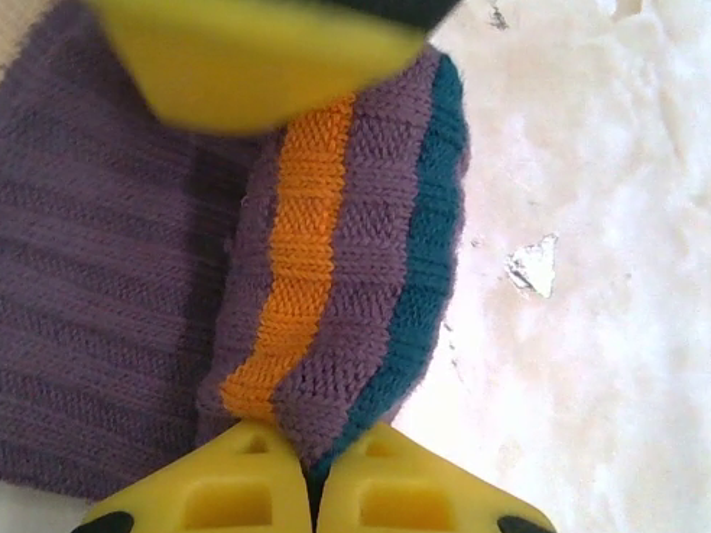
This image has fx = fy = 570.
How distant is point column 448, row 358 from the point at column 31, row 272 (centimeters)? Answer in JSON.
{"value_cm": 8.8}

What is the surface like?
It is a whitish, scuffed surface with some worn or chipped marks.

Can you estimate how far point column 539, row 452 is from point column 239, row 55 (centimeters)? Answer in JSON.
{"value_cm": 11.0}

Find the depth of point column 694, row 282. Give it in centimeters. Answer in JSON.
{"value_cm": 15.8}

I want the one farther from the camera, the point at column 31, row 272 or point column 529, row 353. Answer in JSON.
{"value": "point column 529, row 353"}

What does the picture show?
A yellow gripper is at a folded piece of purple ribbed knit fabric with an orange stripe and a teal stripe, on a pale surface.

